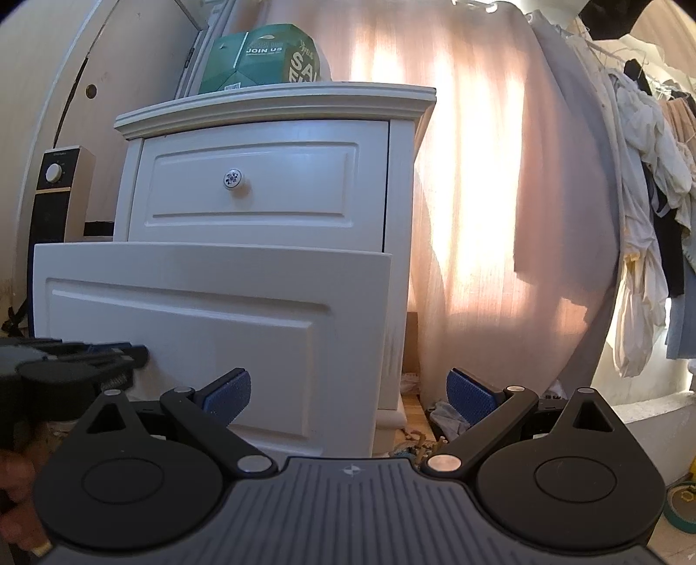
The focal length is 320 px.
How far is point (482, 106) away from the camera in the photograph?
2.741ft

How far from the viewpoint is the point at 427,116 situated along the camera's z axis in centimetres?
38.9

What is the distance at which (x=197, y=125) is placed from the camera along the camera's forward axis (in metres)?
0.397

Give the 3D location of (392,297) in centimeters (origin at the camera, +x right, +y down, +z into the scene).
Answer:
(5.1, 0.1, 39.0)

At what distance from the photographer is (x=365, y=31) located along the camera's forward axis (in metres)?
0.829

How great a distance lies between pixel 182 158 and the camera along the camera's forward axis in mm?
409

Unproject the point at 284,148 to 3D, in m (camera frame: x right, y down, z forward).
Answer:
(-0.089, -0.199, 0.398)

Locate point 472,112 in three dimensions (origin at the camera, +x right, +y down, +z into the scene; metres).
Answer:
(0.381, -0.573, 0.837)

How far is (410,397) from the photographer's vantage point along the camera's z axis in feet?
2.749

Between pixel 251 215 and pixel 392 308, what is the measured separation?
0.219 metres

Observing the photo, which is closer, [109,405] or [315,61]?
[109,405]

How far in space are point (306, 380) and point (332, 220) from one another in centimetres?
23.8

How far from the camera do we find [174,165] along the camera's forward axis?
408mm

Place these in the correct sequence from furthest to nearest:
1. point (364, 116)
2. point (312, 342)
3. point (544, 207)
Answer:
1. point (544, 207)
2. point (364, 116)
3. point (312, 342)

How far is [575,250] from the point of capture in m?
0.733

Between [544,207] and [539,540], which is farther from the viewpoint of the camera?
[544,207]

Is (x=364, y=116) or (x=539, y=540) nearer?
(x=539, y=540)

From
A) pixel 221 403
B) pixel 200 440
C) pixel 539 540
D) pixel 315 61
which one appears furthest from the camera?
pixel 315 61

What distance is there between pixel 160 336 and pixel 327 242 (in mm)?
237

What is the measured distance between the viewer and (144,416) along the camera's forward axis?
70 mm

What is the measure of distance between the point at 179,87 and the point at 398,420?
1307 millimetres

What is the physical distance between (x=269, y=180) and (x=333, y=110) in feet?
0.418

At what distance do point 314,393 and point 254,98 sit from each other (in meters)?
0.382
